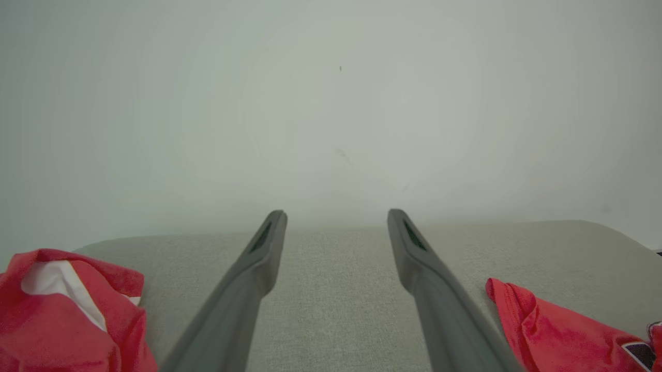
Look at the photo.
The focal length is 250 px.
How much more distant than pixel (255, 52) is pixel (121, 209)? Pixel (121, 209) sits 10.4 centimeters further back.
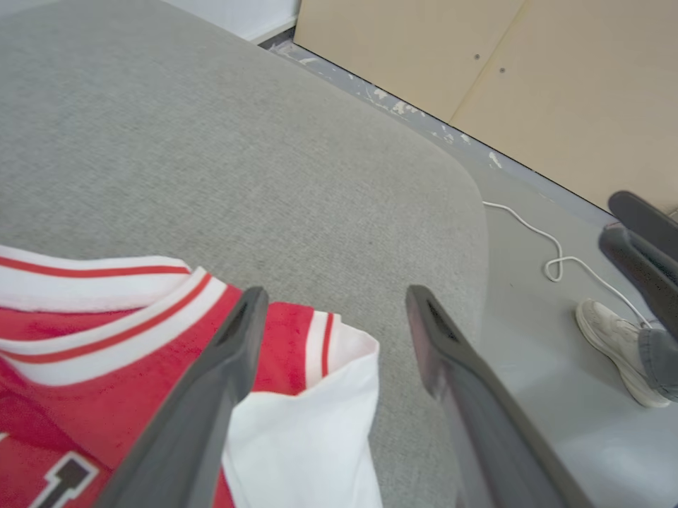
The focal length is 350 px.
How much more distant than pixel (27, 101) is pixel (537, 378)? Pixel (537, 378) sits 45.1 centimeters further back.
